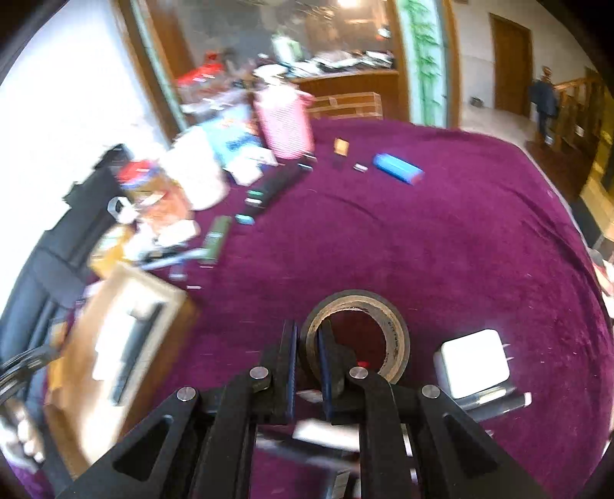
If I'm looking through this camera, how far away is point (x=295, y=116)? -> 362 millimeters
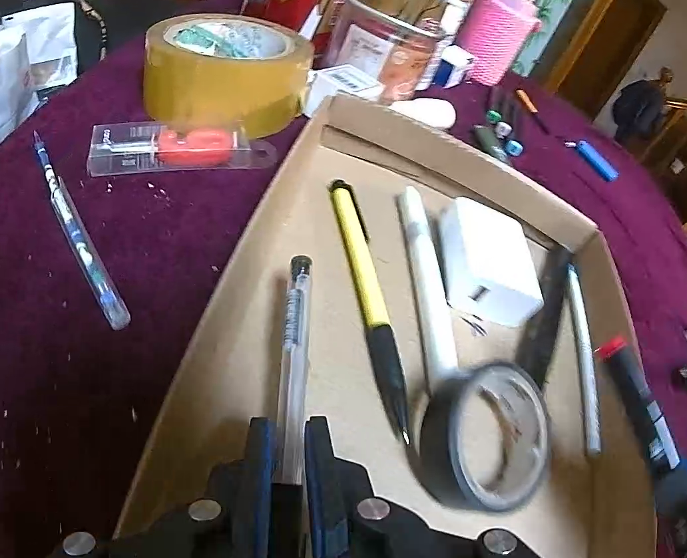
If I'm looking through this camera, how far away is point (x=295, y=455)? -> 122 millimeters
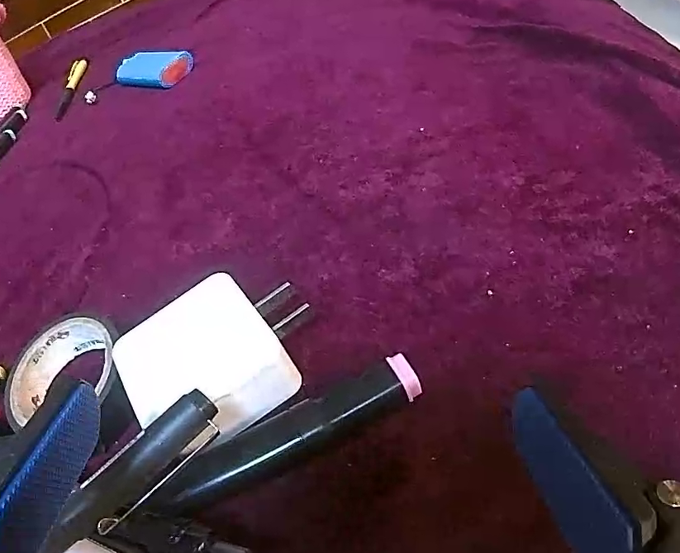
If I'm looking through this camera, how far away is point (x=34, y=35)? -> 945 millimeters
